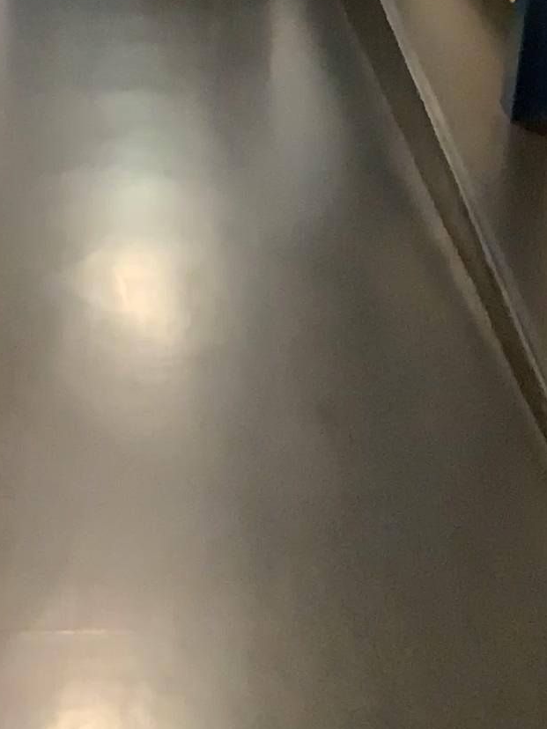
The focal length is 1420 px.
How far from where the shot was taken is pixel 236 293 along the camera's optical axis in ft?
10.9

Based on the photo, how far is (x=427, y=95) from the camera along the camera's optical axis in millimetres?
4248

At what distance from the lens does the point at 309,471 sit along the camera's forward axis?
2633mm

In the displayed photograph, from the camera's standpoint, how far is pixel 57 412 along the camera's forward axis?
9.15ft

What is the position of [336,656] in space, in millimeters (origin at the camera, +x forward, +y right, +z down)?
(2152, 93, 431)

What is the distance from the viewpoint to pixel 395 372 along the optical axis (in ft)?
9.83

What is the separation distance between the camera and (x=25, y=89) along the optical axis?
4.74 m

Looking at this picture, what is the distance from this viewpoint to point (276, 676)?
211 cm

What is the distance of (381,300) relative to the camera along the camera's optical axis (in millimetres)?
3327

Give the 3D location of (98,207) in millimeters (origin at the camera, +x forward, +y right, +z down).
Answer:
(3784, -469, -419)

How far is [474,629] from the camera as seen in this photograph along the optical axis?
2.22 m
